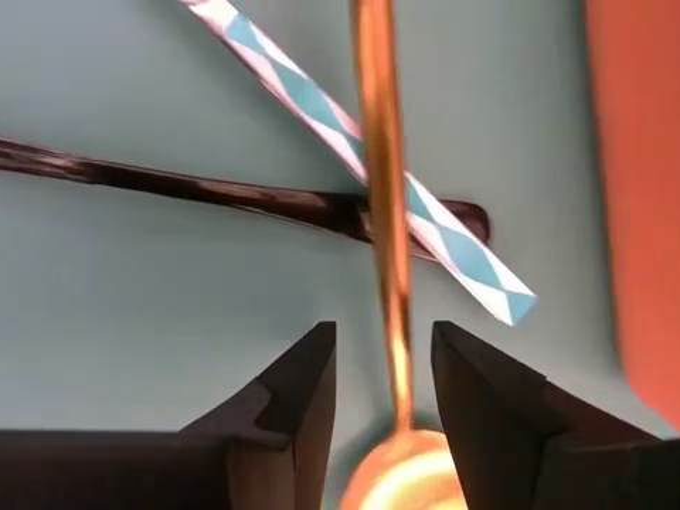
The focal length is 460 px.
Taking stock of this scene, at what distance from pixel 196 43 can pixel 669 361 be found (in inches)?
5.92

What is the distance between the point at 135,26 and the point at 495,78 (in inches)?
3.40

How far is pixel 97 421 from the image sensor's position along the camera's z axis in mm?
111

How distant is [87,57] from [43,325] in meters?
0.06

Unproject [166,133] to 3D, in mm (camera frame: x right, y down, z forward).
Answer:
(-36, -25, 96)

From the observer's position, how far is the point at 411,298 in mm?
132

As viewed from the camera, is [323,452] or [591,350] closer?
[323,452]

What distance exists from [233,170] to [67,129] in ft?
0.11

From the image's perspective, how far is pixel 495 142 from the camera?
0.413 feet

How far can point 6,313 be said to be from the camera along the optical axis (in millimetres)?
96

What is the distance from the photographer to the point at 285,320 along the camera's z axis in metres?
0.12

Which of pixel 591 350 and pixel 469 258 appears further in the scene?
pixel 591 350

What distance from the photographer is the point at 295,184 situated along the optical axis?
0.11m

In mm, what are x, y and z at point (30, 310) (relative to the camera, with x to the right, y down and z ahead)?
(-67, 12, 98)

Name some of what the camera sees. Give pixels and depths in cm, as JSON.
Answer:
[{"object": "dark spoon", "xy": [152, 179], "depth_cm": 9.6}, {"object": "striped straw", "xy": [350, 135], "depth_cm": 10.4}]

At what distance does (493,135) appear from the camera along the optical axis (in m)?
0.12

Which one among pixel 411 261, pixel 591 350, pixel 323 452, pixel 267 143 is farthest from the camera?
pixel 591 350

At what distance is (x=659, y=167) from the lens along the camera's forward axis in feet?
0.36
